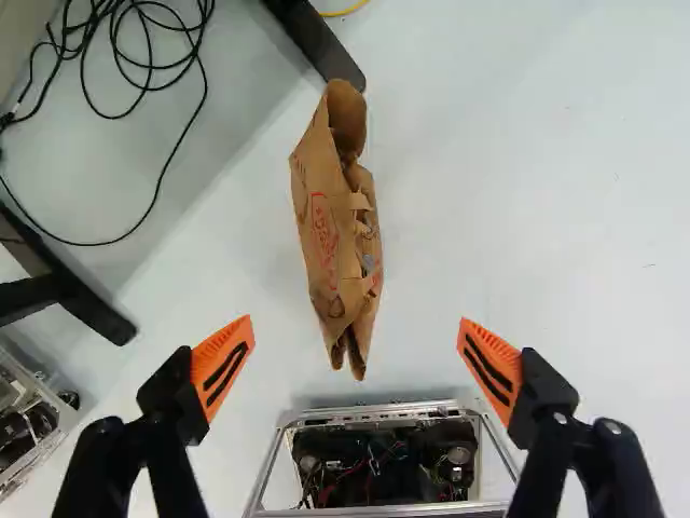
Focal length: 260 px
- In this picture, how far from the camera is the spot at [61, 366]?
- 78.5 cm
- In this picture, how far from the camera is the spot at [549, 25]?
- 52.3 cm
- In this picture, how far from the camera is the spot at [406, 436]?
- 67.1 cm
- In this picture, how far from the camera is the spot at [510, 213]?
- 62.2 cm
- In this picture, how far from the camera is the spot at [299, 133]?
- 59.7 cm
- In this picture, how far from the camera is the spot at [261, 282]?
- 69.1 cm
